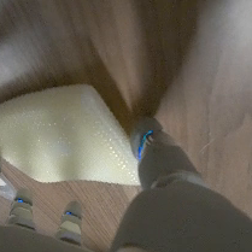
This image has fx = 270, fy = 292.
Has the spot at (206, 139) got more than 7.3 cm of space between it and the camera? True or false? -> True
What's nearer the camera in this picture, the spot at (40, 159) or the spot at (21, 24)? -> The spot at (21, 24)
Which object, the spot at (53, 218) or the spot at (205, 64), has more distance to the camera? -> The spot at (53, 218)
